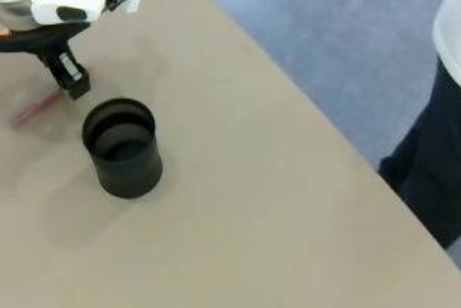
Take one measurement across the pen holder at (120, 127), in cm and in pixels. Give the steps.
Actual span ≈ 11.8 cm
Edges: (114, 100), (129, 197)
Apparent span = √((129 − 114)² + (197 − 100)²) = 98 px
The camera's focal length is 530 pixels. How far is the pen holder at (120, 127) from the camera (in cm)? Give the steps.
Depth = focal length × actual span ÷ apparent span = 530 × 11.8 ÷ 98 = 63.8 cm
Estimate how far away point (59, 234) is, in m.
0.620
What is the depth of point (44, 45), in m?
0.552
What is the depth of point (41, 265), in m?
0.605
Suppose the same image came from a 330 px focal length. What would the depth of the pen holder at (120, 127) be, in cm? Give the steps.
Depth = focal length × actual span ÷ apparent span = 330 × 11.8 ÷ 98 = 39.7 cm
